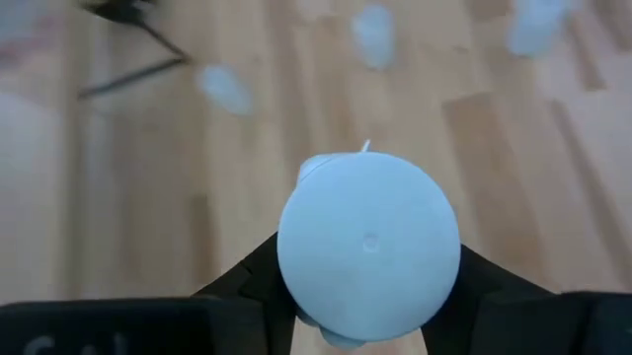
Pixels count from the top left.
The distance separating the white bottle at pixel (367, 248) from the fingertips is 0.042 m.
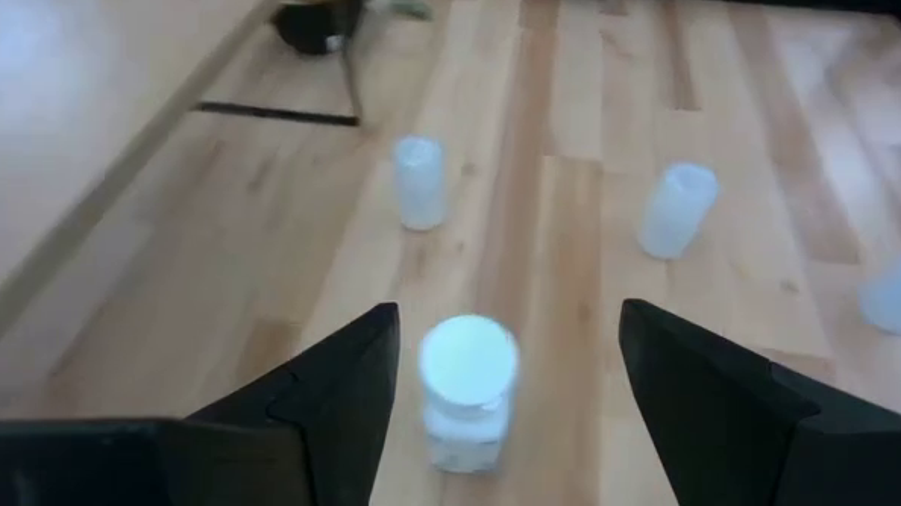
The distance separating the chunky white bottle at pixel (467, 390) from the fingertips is 0.089 m.
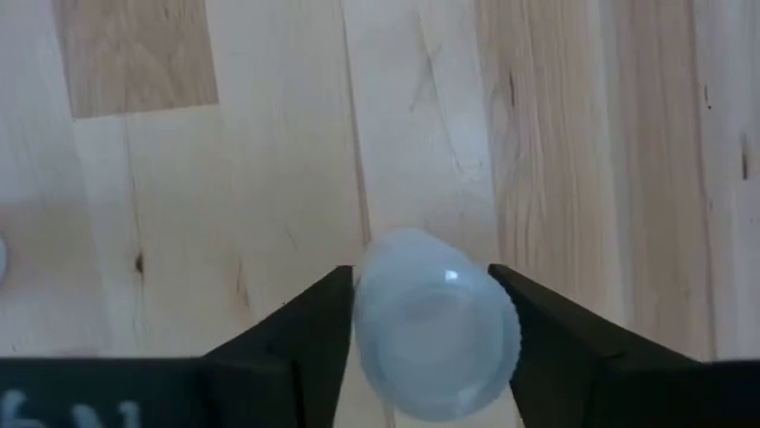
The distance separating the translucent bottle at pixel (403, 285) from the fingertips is 0.034 m.
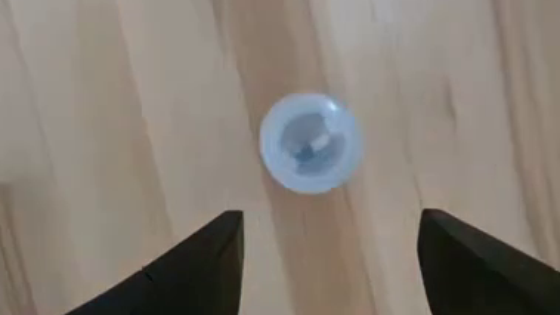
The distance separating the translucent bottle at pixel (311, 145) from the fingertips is 0.103 m.
